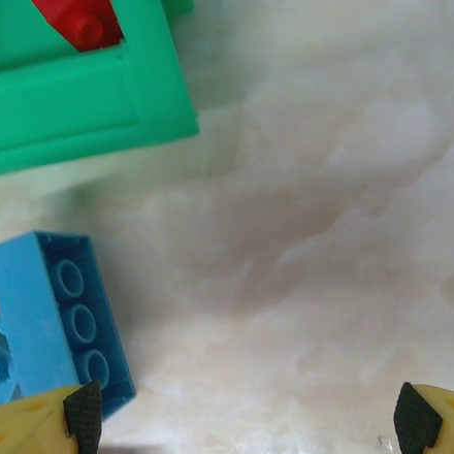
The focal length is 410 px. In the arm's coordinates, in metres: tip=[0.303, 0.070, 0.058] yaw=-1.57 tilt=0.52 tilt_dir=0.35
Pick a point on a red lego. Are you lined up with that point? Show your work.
Red lego: at (87, 23)
Spot straight below the gripper: (273, 358)
Gap right in the picture ≈ -0.051 m
Gap up in the picture ≈ 0.105 m
Picture right, in the arm's axes = (cos(yaw), sin(yaw)) = (cos(-1.57), sin(-1.57)) = (0.001, -1.000)
Picture up, in the arm's axes = (-sin(yaw), cos(yaw)) = (1.000, 0.001)
Move = gap right × picture right + gap up × picture up = -0.051 × (0.001, -1.000) + 0.105 × (1.000, 0.001) = (0.105, 0.051) m
New position = tip + move = (0.303, 0.070) + (0.105, 0.051) = (0.408, 0.121) m
Length of the move = √(0.105² + 0.051²) = 0.117 m
Lined up (within 0.02 m)? 0.117 ≥ 0.02, so no
